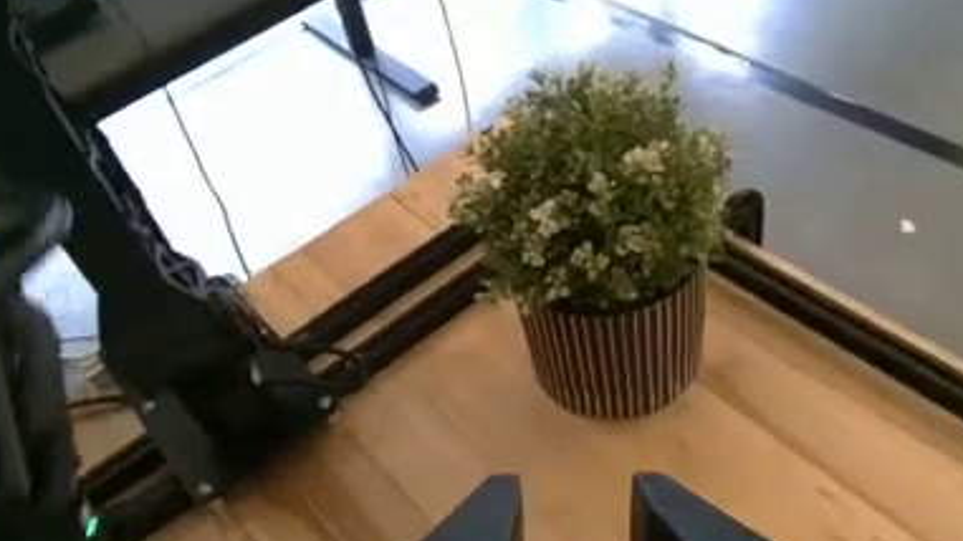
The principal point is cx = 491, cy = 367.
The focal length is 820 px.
> I need the 3D location of the potted plant in the camera's coordinate frame (x forward, y right, z down). What is it in cm?
45.0, 5.0, -10.2
